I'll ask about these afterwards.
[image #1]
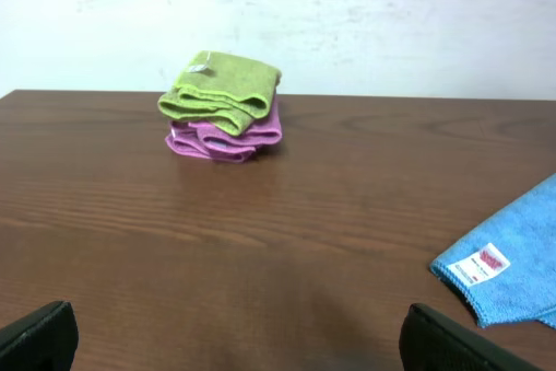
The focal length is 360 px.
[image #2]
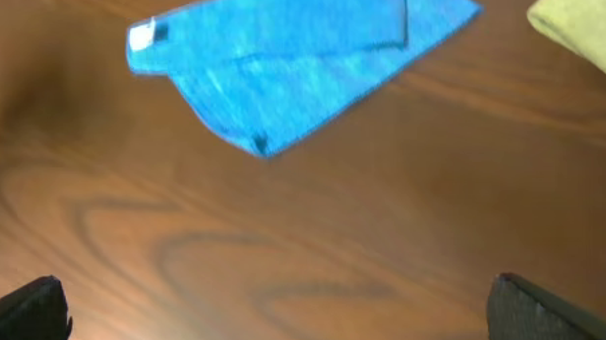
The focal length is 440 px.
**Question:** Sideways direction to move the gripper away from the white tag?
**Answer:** Right.

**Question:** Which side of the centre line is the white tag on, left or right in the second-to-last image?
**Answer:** Right.

